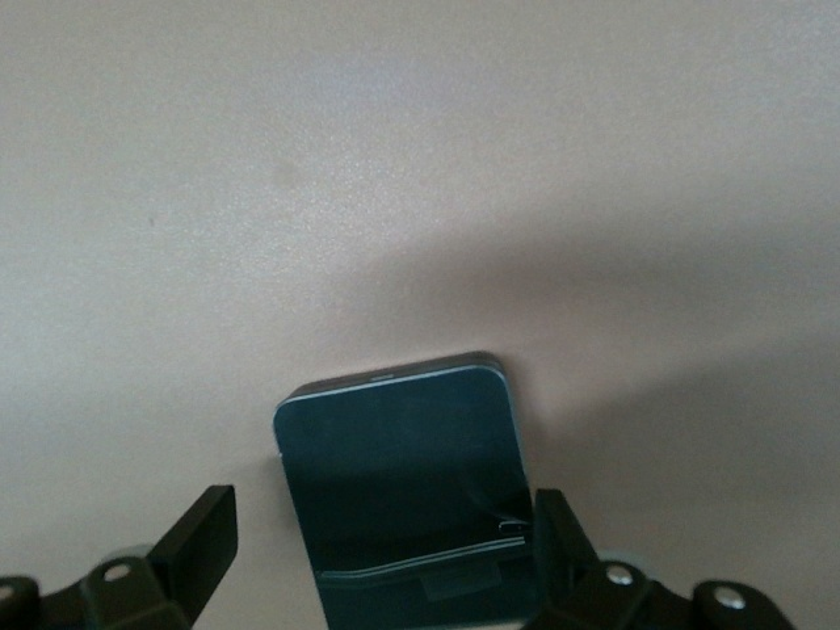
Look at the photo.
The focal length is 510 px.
Operator: the 3d offset from hand to the phone in hand frame
(in cm)
Robot: Right: 0.5 cm, up: 1.6 cm, back: 1.0 cm.
